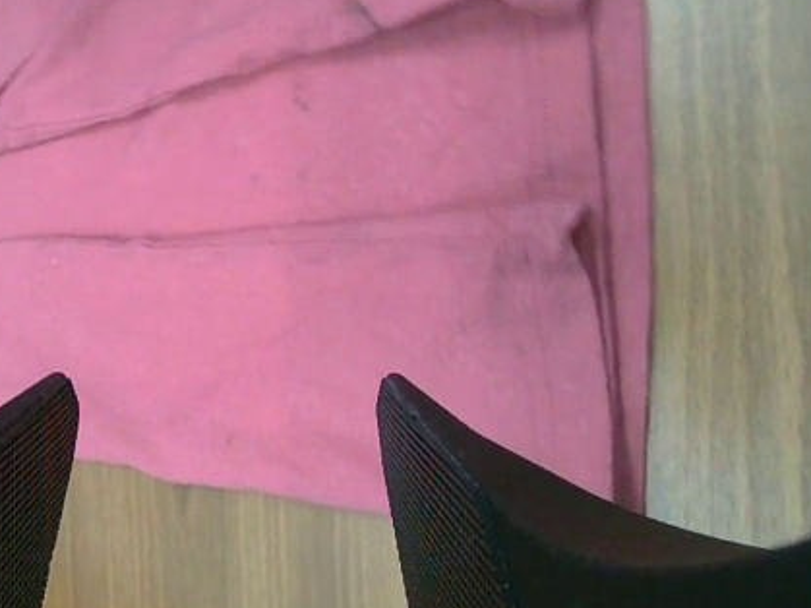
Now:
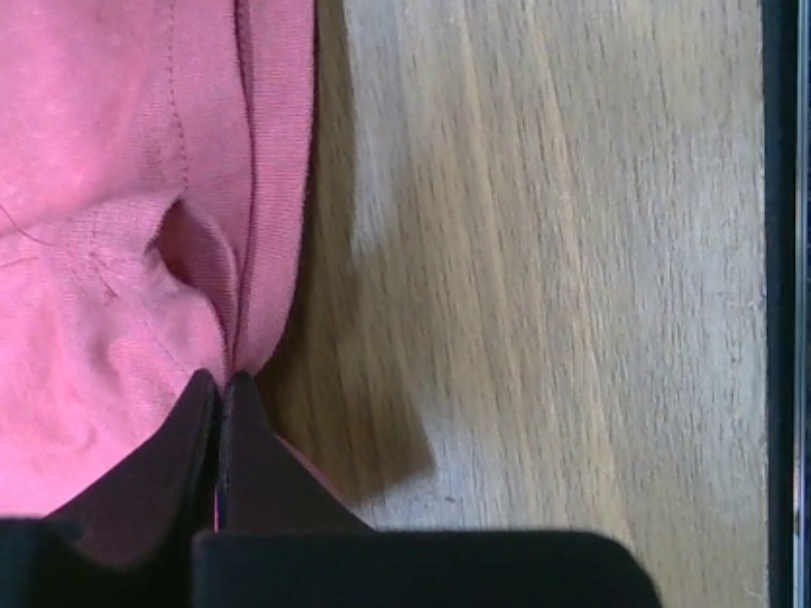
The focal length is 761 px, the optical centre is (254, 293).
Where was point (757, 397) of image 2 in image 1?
out of view
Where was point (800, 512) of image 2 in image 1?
out of view
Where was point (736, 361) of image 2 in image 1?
out of view
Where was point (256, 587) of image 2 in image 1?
on the gripper
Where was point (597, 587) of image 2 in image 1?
on the gripper
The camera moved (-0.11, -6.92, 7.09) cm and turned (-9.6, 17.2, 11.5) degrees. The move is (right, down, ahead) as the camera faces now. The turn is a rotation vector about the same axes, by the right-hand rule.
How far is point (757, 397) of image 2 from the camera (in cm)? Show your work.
Same point in image 1: out of view, so can't triangulate
Depth: about 14.6 cm
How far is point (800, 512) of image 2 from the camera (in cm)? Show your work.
Same point in image 1: out of view, so can't triangulate
Depth: about 14.9 cm
